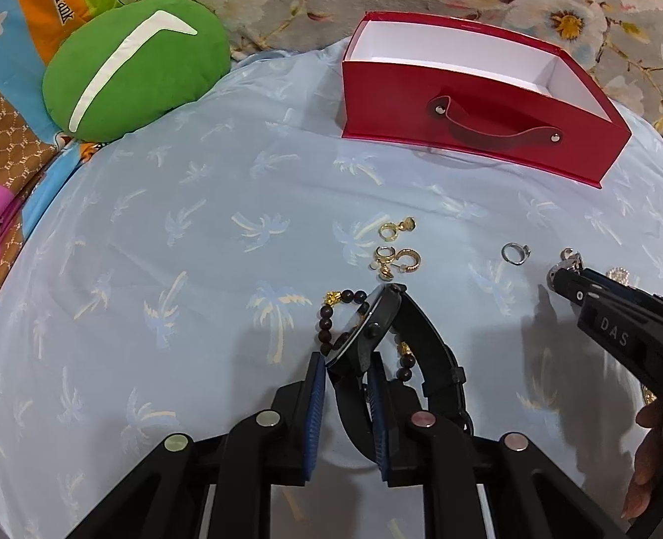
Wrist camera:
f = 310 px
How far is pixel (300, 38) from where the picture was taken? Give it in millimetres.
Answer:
The camera is 454 millimetres from pixel (300, 38).
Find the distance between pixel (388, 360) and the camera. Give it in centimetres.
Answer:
Pixel (388, 360) sits about 17.1 centimetres away.
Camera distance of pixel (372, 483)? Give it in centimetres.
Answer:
Depth: 13.1 centimetres.
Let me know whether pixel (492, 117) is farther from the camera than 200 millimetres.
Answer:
Yes
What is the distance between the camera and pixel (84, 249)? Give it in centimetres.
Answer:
That's 24.7 centimetres.
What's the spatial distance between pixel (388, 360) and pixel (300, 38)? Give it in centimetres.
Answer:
approx 57.3 centimetres
